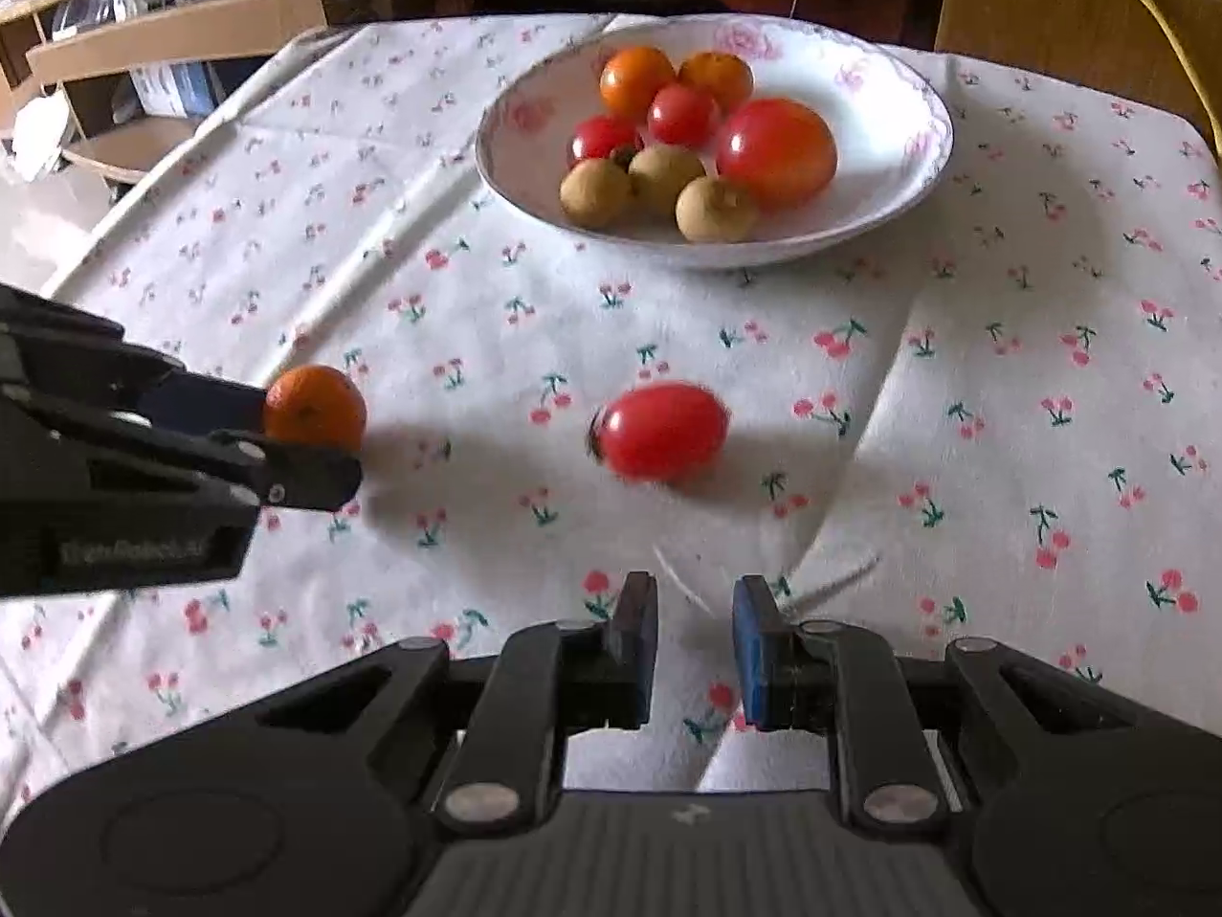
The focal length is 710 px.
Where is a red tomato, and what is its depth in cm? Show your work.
Location: (662, 430)
Opposite edges: (658, 381), (658, 482)
Size in pixels = 482 − 381 = 101 px
Actual size ≈ 2.7 cm
Distance = focal length × actual size / size in pixels = 710 × 2.7 / 101 = 19.0 cm
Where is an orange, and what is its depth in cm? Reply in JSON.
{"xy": [316, 409], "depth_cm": 18.6}
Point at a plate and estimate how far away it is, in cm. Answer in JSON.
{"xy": [914, 145], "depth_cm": 25.0}
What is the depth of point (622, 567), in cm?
18.4
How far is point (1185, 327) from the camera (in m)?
0.217
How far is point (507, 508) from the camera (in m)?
0.196
